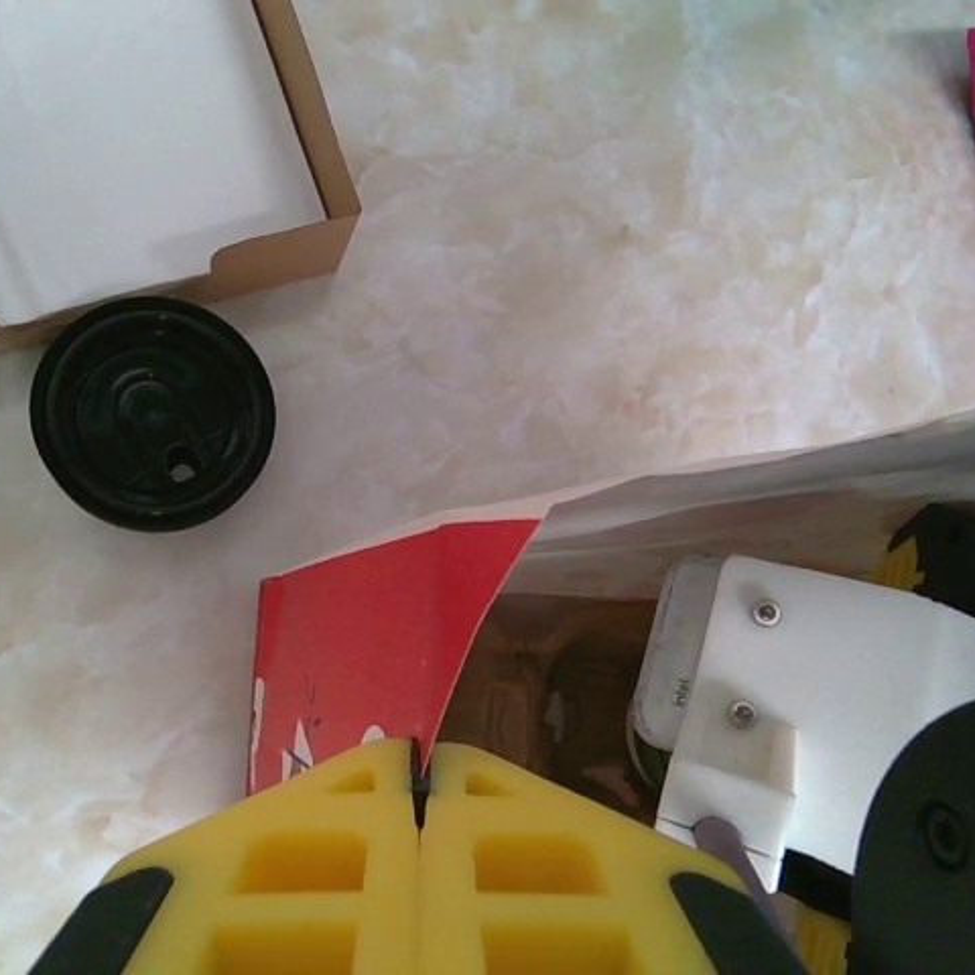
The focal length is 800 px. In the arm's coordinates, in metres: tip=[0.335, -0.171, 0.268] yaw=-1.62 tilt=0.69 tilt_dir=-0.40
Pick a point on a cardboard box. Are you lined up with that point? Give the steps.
Cardboard box: at (309, 252)
Spot straight below the gripper: (253, 684)
Error right in the image ≈ 0.013 m
Error up in the image ≈ 0.178 m
Image right, in the arm's axes = (cos(yaw), sin(yaw)) = (cos(-1.62), sin(-1.62)) = (-0.049, -0.999)
Image up, in the arm's axes = (-sin(yaw), cos(yaw)) = (0.999, -0.049)
Move = error right × image right + error up × image up = 0.013 × (-0.049, -0.999) + 0.178 × (0.999, -0.049) = (0.177, -0.022) m
Goal = tip + move = (0.335, -0.171) + (0.177, -0.022) = (0.512, -0.193) m
Length of the move = √(0.177² + (-0.022)²) = 0.178 m
Lined up (within 0.02 m)? 0.178 ≥ 0.02, so no
